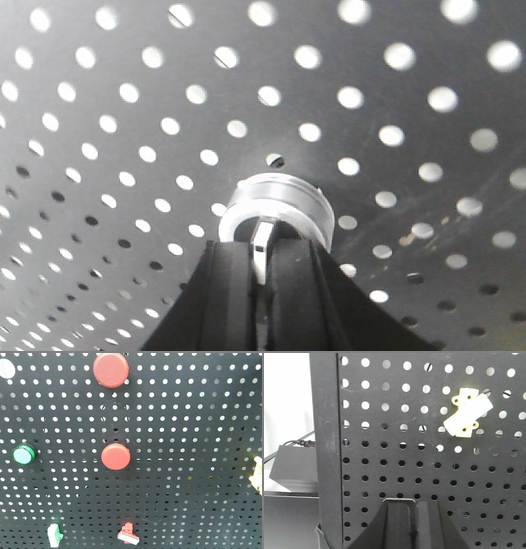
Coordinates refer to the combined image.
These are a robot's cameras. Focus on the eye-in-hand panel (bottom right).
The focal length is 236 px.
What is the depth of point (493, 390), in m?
0.182
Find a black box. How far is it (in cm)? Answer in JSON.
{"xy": [292, 469], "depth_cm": 24.9}
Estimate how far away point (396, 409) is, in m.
0.186
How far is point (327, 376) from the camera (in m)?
0.178
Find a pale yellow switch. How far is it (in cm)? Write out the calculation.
Pixel: (467, 414)
Opposite edges: (451, 401), (476, 421)
Apparent size = sqrt((476 - 451)^2 + (421 - 401)^2) = 32 px
Actual size: about 2.5 cm
Depth = focal length * actual size / apparent size = 236 * 2.5 / 32 = 18.4 cm
